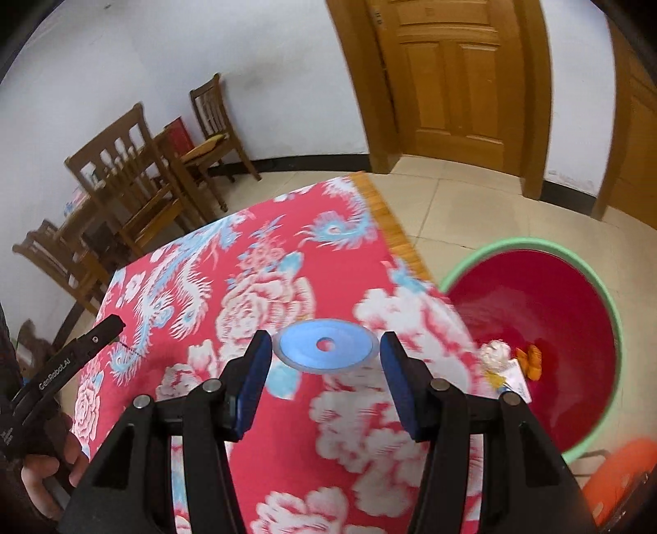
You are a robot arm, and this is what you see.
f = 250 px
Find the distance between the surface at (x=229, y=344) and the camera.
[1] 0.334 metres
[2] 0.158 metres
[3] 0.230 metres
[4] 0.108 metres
3
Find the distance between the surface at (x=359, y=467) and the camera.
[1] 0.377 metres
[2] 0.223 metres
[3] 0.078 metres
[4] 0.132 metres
4
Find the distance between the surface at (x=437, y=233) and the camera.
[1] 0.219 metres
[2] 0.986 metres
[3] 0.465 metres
2
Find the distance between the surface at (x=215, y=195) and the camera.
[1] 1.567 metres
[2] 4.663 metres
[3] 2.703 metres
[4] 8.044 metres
1
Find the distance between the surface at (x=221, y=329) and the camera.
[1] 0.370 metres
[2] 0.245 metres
2
